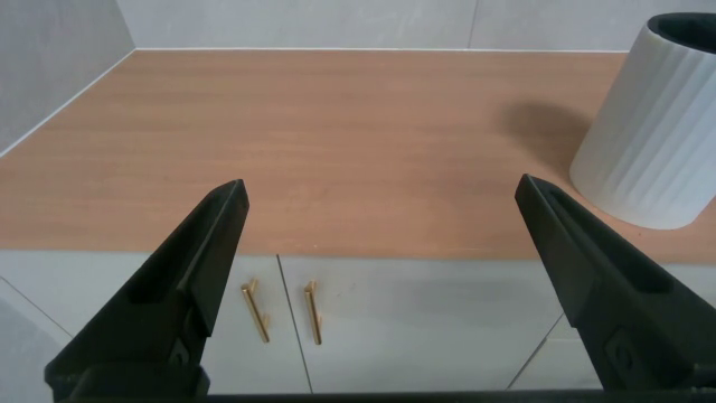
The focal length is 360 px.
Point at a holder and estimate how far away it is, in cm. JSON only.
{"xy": [660, 123], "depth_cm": 33.9}
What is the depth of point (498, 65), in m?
0.730
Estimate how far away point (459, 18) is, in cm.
74.6
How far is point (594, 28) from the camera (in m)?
0.754
